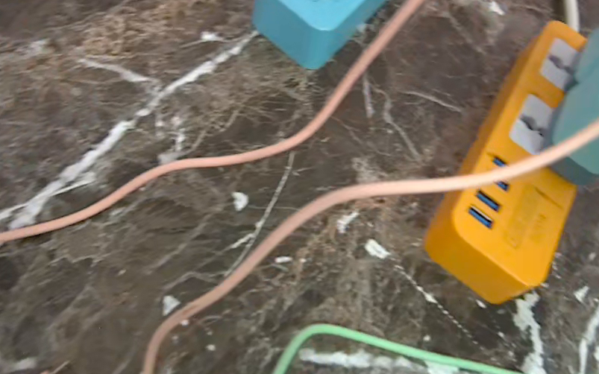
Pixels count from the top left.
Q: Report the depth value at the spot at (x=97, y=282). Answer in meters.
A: roughly 0.214 m
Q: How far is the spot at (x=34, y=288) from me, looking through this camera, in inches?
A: roughly 8.2 in
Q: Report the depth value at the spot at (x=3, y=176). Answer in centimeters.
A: roughly 22.3 cm
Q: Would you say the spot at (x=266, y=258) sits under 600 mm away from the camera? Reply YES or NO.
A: YES
